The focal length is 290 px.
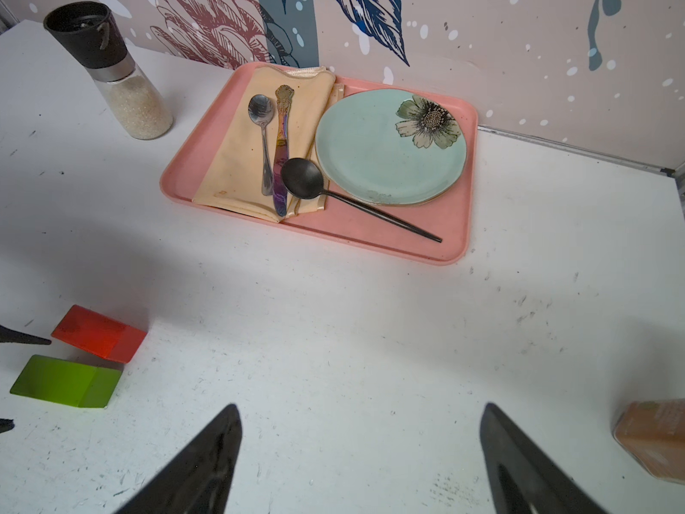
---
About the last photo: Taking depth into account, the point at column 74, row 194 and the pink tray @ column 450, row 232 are 46.7 cm apart.
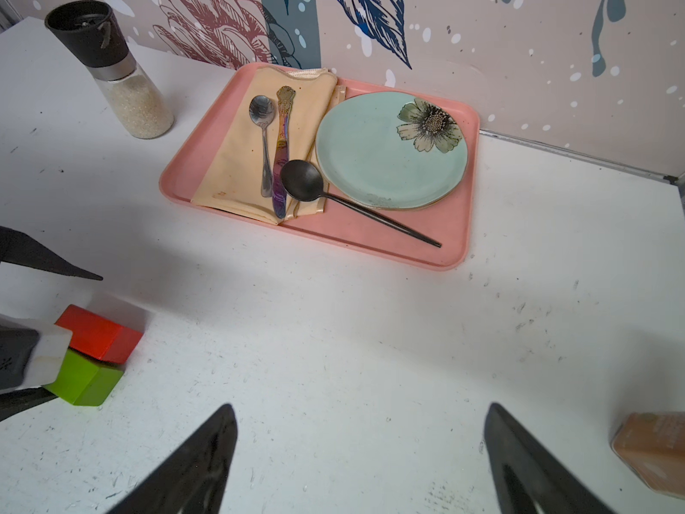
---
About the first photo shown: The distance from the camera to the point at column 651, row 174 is 36.7 cm.
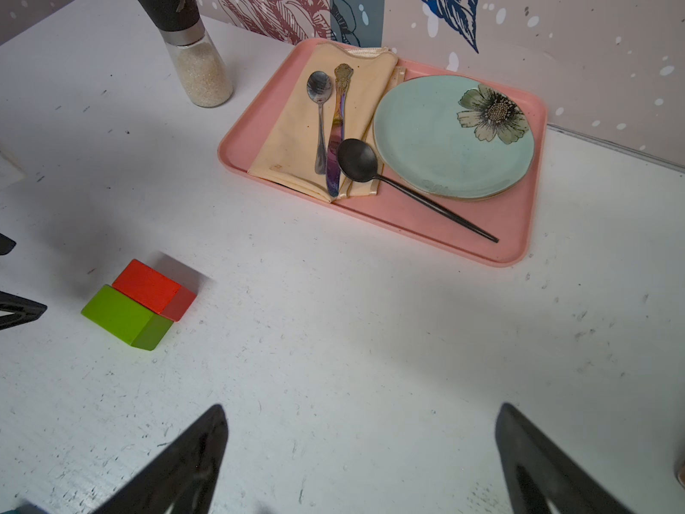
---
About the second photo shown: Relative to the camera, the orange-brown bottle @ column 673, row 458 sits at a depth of 19.0 cm.
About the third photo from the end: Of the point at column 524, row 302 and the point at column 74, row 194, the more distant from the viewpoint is the point at column 74, row 194.
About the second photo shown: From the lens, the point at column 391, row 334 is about 29.1 cm away.
